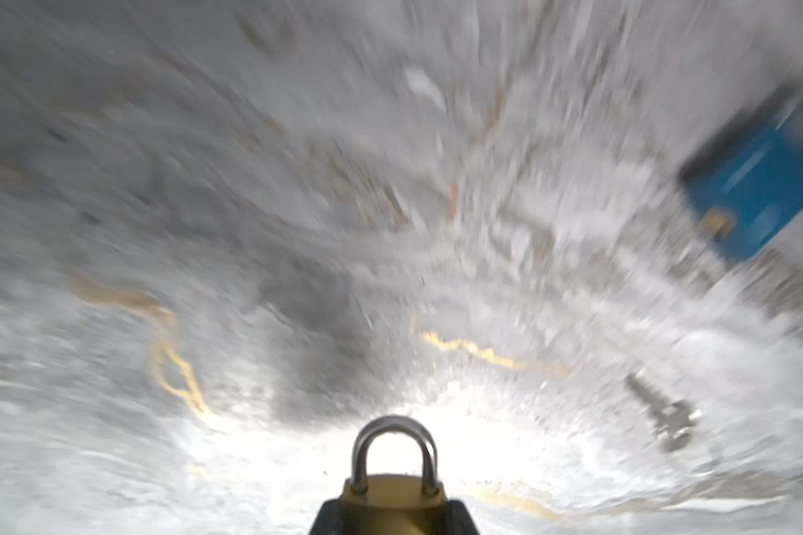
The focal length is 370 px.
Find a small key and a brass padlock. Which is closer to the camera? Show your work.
Small key: at (676, 415), depth: about 16.3 cm
Brass padlock: at (392, 505), depth: about 8.3 cm
Compare the depths: 8.3 < 16.3
Closer to the camera: brass padlock
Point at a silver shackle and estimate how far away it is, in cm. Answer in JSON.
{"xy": [429, 475], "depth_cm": 9.0}
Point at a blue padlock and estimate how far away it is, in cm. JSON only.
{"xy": [757, 171], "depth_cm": 13.2}
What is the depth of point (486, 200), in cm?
13.3
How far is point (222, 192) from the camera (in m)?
0.119
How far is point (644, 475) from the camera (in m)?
0.167
